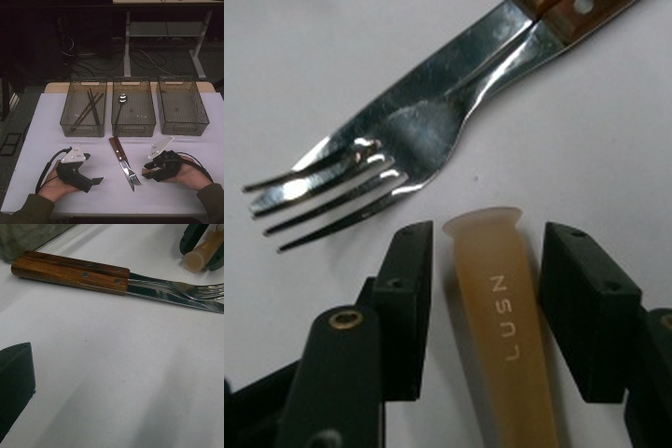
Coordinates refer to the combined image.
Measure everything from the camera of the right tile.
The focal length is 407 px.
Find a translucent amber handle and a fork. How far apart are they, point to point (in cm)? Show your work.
Translucent amber handle: pixel (501, 327), depth ≈ 8.6 cm
Fork: pixel (361, 159), depth ≈ 12.1 cm
Offset across the image ≈ 5.5 cm
Depth offset = 12.1 - 8.6 = 3.5 cm
Total distance = √(offset across the image² + depth offset²) = √(5.5² + 3.5²) = 6.5 cm
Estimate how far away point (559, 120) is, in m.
0.125
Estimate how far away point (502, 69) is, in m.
0.125
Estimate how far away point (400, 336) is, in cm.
6.9
